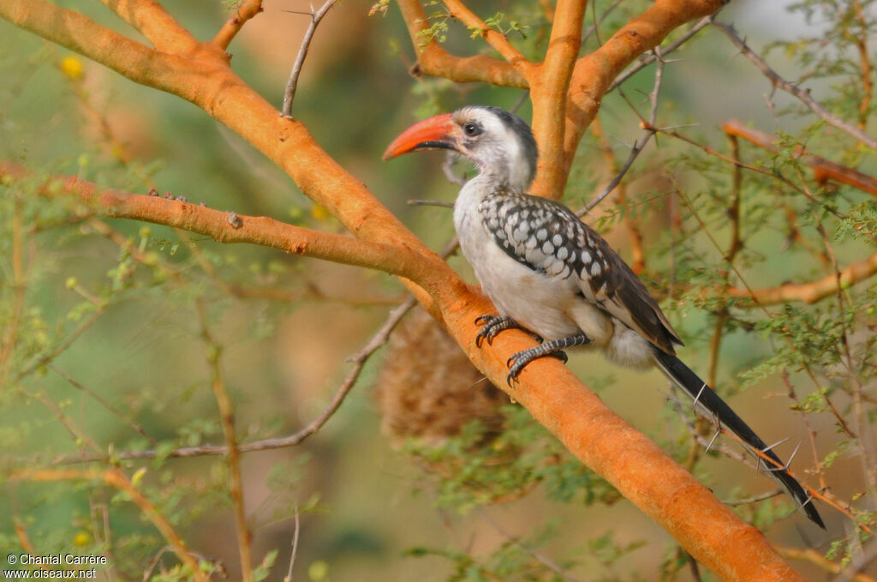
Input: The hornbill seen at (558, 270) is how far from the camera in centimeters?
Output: 84.6 cm
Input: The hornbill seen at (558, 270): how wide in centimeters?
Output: 10.5 cm
